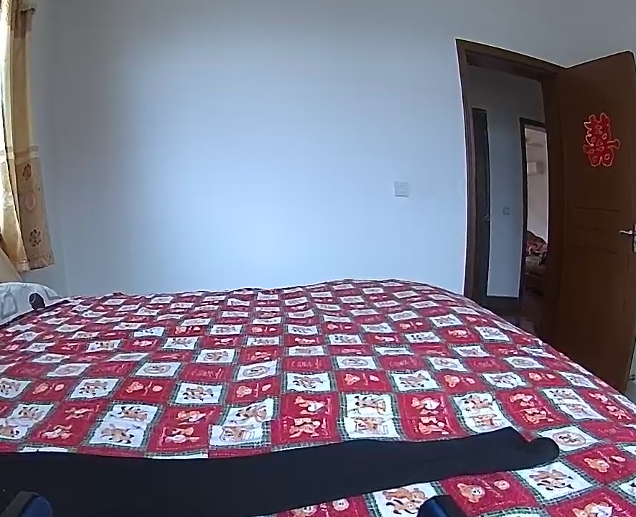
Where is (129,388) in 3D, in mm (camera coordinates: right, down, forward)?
(-332, 224, 704)

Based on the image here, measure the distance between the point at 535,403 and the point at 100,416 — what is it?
2.392 feet

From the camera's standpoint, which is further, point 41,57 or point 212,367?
point 41,57

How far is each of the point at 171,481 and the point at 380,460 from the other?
10.15 inches

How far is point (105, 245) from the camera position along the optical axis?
2433 mm

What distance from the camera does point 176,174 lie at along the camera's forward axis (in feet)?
8.057

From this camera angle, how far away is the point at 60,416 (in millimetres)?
591

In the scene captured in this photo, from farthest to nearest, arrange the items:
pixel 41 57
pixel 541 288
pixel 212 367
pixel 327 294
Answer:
pixel 541 288 > pixel 41 57 > pixel 327 294 > pixel 212 367

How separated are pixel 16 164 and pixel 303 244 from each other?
5.315 feet

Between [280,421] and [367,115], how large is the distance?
2277 millimetres

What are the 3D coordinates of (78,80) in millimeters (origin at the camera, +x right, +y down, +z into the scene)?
(-1377, -1204, 2308)

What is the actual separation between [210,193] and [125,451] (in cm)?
212.2

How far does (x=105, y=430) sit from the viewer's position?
0.554m

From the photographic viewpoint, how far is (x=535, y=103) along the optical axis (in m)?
4.253

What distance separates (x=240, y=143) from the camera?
98.17 inches

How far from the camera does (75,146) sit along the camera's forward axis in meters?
2.348

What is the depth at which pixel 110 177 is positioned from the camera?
7.880 ft

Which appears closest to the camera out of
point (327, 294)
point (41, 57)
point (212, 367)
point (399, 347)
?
point (212, 367)

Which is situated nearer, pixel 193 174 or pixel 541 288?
pixel 193 174

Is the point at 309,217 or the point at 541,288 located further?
the point at 541,288

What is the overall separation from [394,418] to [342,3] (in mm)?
2630

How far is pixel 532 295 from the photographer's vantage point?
4.396m

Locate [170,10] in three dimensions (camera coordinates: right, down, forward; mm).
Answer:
(-794, -1606, 2342)
